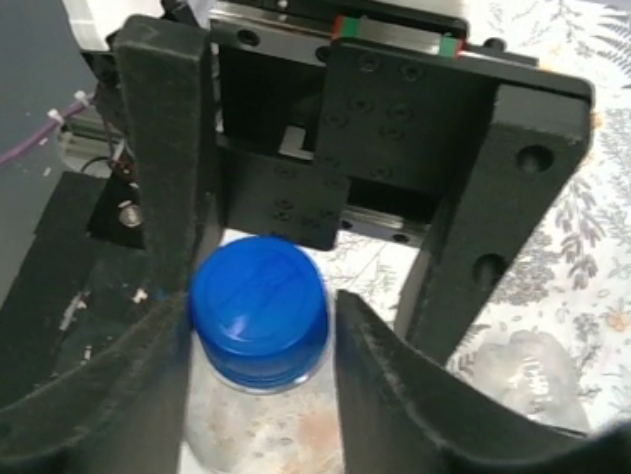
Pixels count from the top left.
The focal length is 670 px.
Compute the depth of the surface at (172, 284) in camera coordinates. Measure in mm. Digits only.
181

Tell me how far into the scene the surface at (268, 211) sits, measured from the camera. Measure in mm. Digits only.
219

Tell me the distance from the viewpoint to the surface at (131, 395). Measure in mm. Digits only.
87

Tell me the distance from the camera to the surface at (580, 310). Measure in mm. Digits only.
500

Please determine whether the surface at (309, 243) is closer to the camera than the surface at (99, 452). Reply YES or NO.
NO

